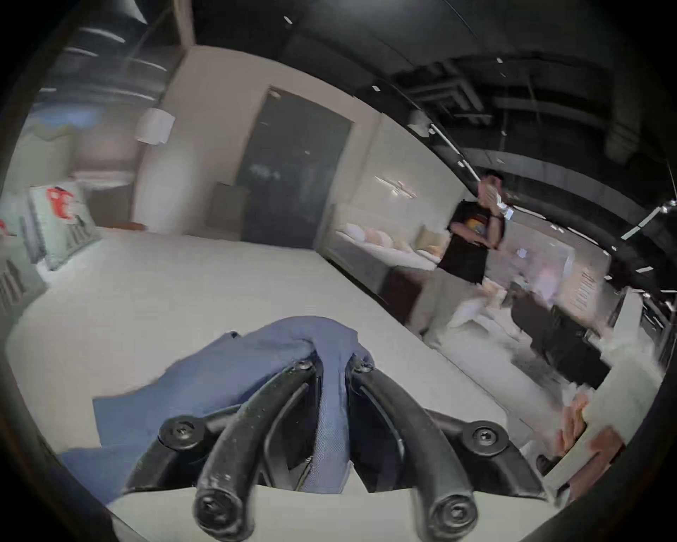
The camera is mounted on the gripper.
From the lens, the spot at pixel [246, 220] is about 252 centimeters away.
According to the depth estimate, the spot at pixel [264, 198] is 252 centimeters from the camera.
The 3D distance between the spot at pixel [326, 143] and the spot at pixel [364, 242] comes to 160 centimeters.
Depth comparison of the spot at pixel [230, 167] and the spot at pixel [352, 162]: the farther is the spot at pixel [352, 162].
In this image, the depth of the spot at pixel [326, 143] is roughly 258 centimeters.
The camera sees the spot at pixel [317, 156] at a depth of 262 centimeters.
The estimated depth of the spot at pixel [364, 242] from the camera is 284 centimeters.
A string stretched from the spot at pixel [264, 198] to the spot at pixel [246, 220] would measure 38 centimeters.
